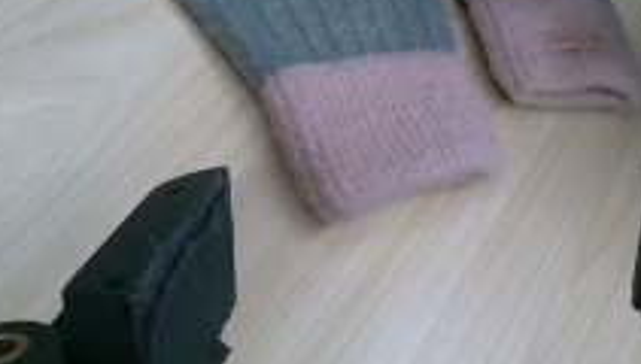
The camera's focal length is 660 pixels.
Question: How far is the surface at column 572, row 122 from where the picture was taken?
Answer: Roughly 27.8 centimetres.

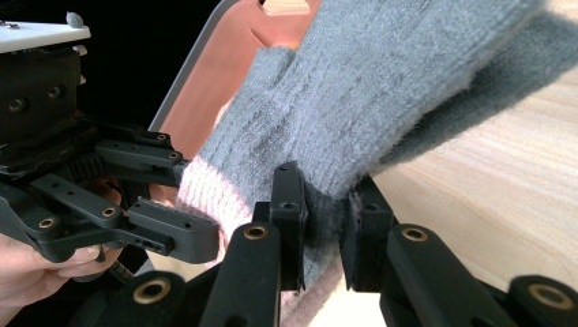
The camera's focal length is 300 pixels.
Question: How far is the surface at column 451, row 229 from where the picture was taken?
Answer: Roughly 21.2 centimetres.

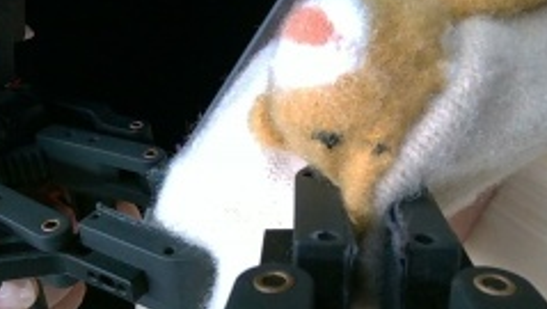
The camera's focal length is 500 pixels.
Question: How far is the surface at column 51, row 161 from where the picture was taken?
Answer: Roughly 19.2 centimetres.

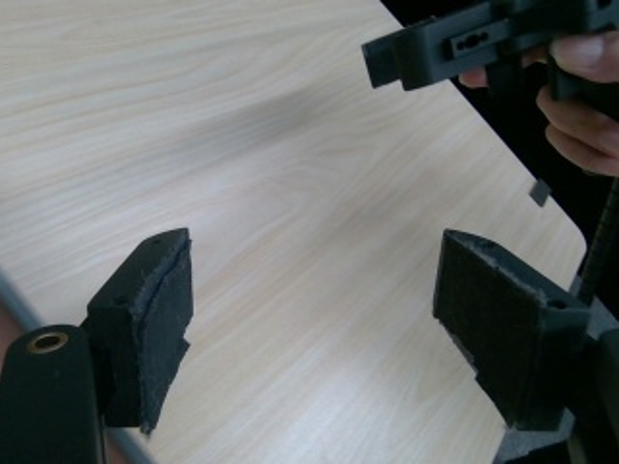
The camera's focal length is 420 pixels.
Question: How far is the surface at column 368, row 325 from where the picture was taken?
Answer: Roughly 30.2 centimetres.

